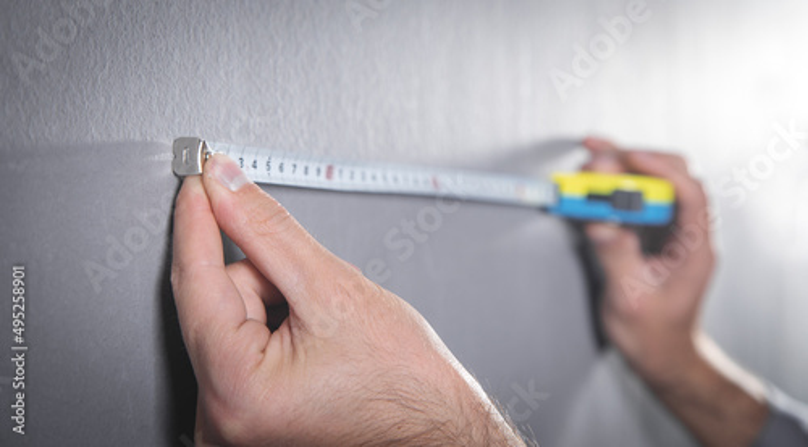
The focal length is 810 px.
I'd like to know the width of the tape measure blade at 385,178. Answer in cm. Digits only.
1.4
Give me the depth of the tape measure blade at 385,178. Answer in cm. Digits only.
43.3
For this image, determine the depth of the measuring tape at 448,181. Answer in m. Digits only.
0.470
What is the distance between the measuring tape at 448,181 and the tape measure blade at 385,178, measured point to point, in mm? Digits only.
51
